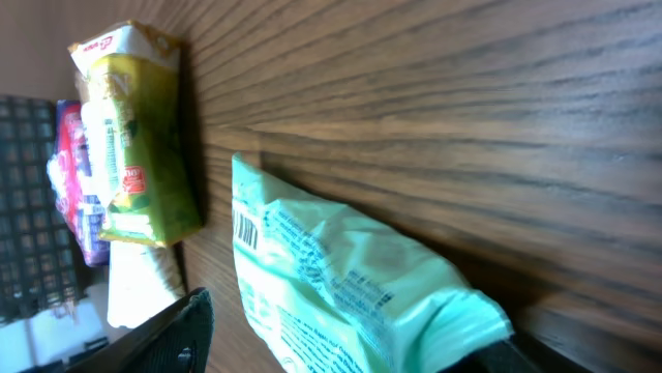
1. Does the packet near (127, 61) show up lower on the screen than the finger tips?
No.
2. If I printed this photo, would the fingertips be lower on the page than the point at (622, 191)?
Yes.
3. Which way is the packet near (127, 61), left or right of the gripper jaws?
Hmm, left.
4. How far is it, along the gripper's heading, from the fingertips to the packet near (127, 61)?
Around 4.8 in to go.
